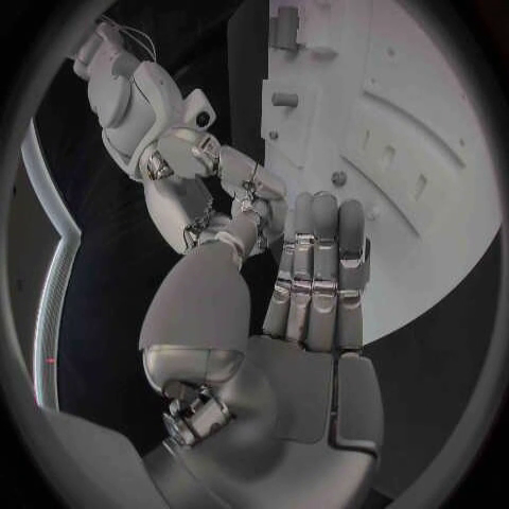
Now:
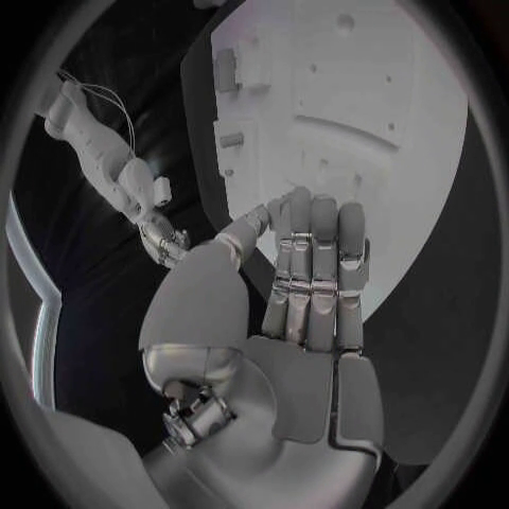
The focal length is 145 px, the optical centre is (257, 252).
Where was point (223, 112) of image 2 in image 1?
[275, 71]
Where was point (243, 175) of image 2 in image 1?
[290, 141]
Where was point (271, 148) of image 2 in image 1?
[330, 119]
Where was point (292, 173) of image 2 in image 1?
[350, 151]
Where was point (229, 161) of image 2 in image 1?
[276, 122]
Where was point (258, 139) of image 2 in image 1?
[315, 106]
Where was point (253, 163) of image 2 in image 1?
[306, 130]
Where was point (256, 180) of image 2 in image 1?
[305, 149]
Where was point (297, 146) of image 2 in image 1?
[361, 125]
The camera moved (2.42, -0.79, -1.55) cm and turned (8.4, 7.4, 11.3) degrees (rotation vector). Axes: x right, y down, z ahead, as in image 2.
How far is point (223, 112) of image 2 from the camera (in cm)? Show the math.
In image 1: (275, 71)
Lens distortion: too large to triangulate
Depth: about 22.6 cm
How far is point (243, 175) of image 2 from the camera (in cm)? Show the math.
In image 1: (290, 141)
Lens distortion: too large to triangulate
Depth: about 23.7 cm
